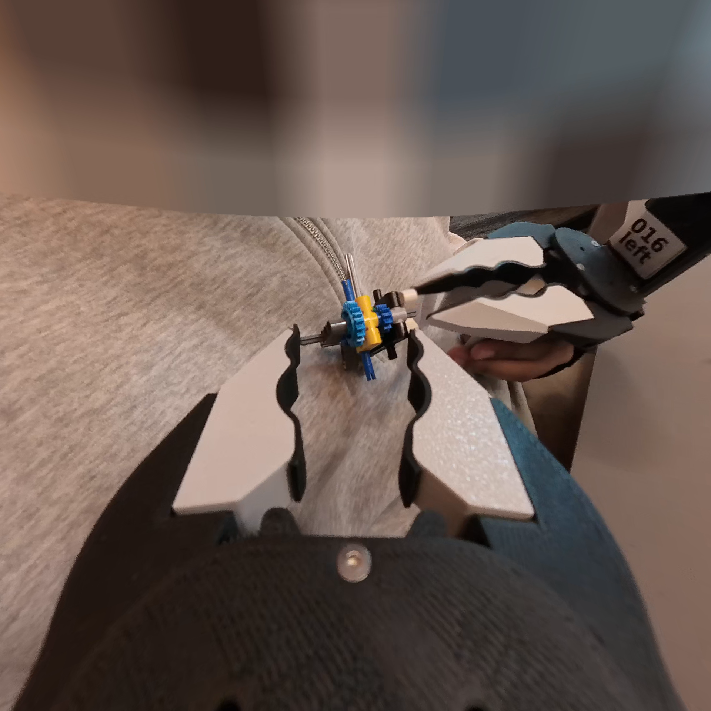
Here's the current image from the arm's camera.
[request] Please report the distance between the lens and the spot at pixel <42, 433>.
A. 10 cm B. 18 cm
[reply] A. 10 cm
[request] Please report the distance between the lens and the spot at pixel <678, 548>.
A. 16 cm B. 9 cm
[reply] A. 16 cm
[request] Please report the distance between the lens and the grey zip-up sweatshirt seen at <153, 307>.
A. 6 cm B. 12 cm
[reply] B. 12 cm
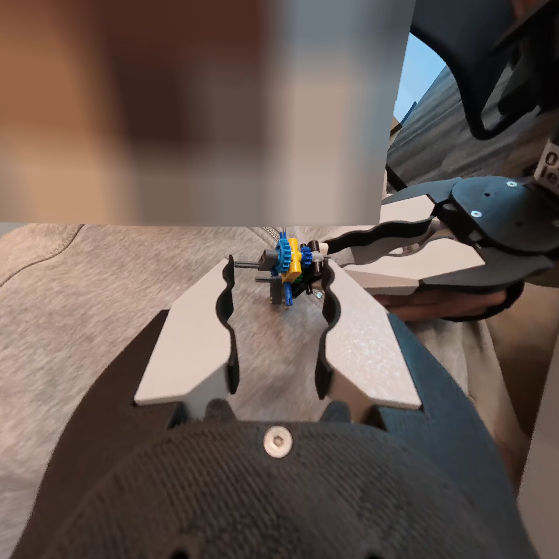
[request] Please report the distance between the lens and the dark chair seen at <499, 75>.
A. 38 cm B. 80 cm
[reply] B. 80 cm
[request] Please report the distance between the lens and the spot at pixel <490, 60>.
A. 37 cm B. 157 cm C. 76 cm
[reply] C. 76 cm
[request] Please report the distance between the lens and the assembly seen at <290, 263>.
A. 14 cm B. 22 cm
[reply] A. 14 cm
